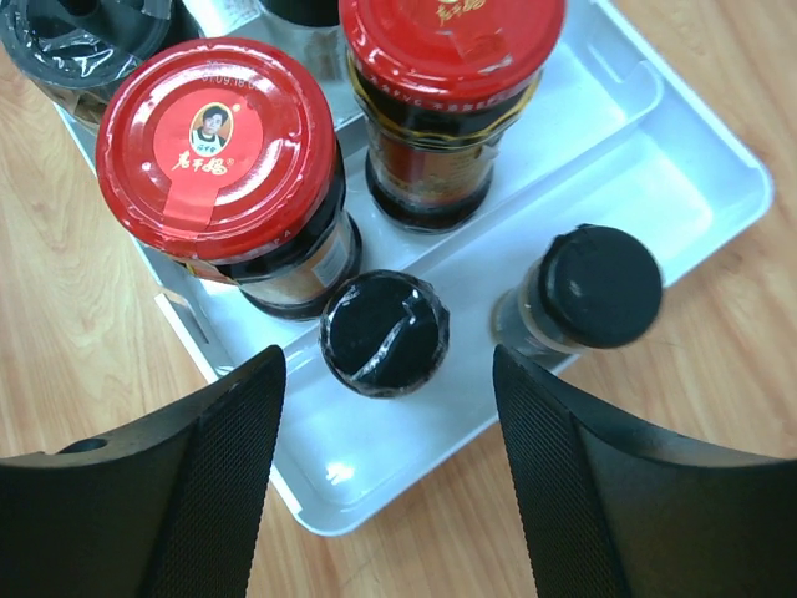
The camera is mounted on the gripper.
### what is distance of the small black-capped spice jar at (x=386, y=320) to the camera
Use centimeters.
The camera is 15.0 centimeters from the small black-capped spice jar at (x=386, y=320).

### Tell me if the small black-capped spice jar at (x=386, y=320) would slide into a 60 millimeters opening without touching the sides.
yes

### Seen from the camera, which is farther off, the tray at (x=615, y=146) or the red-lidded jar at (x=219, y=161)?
the tray

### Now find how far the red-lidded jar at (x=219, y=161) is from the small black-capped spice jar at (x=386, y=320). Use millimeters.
Around 66 millimeters, point to point.

